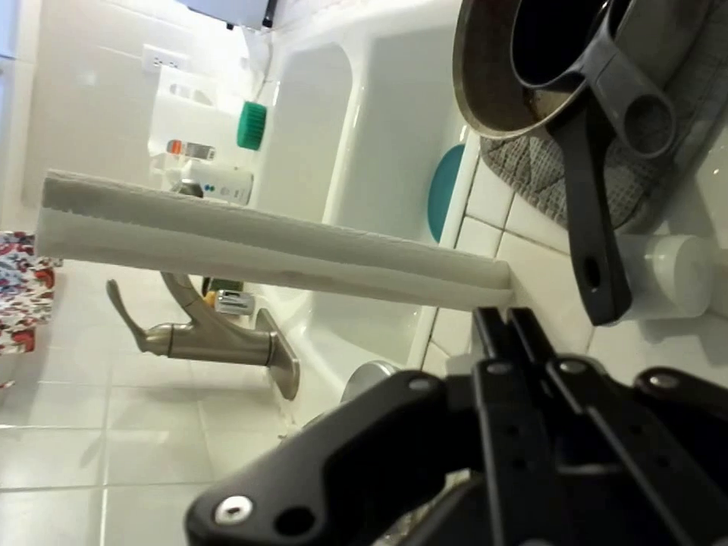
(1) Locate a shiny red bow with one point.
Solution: not visible
